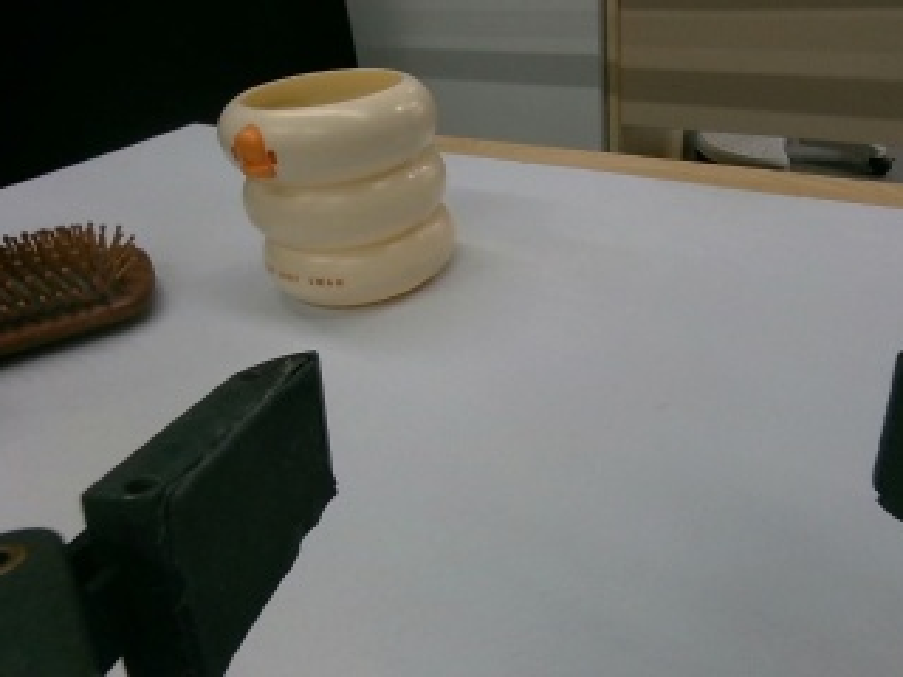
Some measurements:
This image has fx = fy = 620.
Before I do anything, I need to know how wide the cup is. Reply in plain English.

A grasp on the cup requires a jaw opening of about 0.096 m.

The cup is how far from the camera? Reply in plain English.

The distance from the camera to the cup is 0.278 m.

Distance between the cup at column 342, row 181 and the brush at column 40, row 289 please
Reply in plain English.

The straight-line distance between the cup and the brush is 0.166 m.

